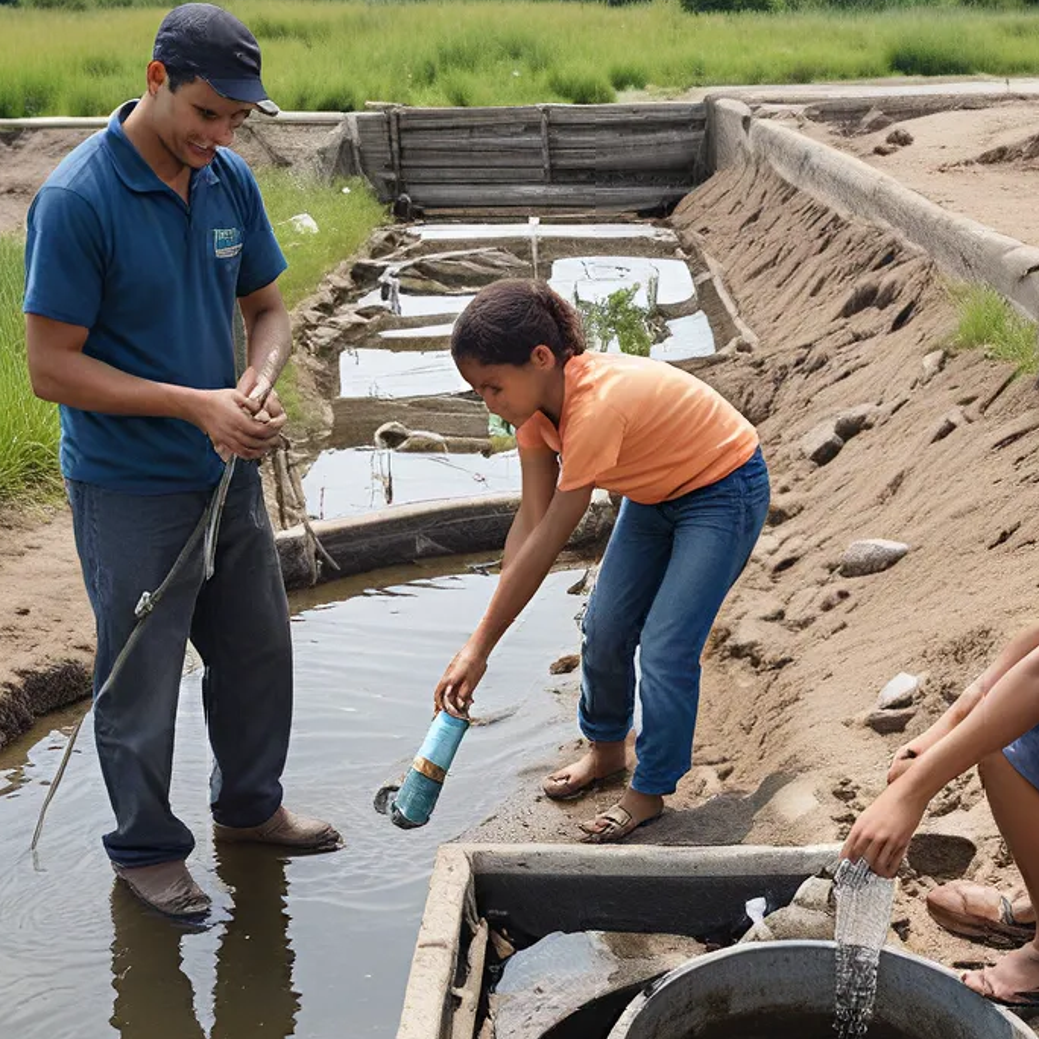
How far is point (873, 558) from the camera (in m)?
4.934
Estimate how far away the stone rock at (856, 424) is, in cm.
625.8
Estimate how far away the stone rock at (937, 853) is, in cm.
326.6
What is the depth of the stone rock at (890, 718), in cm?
381.6
